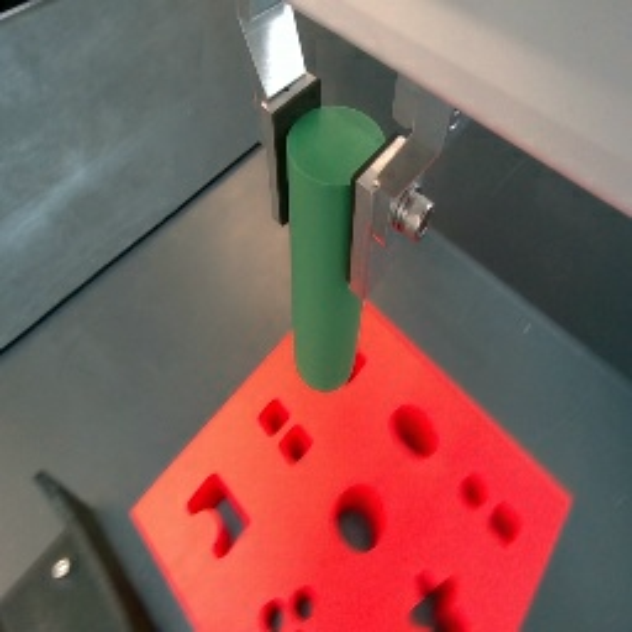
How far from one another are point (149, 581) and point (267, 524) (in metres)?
0.112

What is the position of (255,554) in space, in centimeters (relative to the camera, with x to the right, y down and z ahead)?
(-3.7, 12.4, 26.5)

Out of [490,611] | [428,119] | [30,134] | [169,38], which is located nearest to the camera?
[428,119]

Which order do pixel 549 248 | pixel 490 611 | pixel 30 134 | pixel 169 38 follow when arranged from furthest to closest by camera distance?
pixel 169 38, pixel 30 134, pixel 549 248, pixel 490 611

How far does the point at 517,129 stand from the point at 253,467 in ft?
0.862

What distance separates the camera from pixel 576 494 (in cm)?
33.2

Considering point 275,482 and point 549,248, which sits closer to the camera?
point 275,482

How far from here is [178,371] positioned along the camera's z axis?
15.23 inches

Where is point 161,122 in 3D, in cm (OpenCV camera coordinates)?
(-18.1, -17.8, 47.0)

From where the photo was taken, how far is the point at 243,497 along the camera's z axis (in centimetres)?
28.3

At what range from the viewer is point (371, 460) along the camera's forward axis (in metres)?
0.295

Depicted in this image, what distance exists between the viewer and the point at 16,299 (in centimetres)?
39.8

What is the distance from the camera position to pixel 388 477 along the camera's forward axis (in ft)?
0.948

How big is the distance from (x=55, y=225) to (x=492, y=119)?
465mm

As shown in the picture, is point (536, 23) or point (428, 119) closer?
point (536, 23)

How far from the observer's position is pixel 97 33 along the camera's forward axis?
16.87 inches

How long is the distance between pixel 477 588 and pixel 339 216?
233 millimetres

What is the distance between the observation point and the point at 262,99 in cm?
12.5

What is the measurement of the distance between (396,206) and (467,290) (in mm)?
354

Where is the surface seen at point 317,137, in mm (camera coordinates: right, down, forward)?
(3, -44, 126)

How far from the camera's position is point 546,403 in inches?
14.55

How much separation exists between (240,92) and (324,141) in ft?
1.477

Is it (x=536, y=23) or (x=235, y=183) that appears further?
(x=235, y=183)
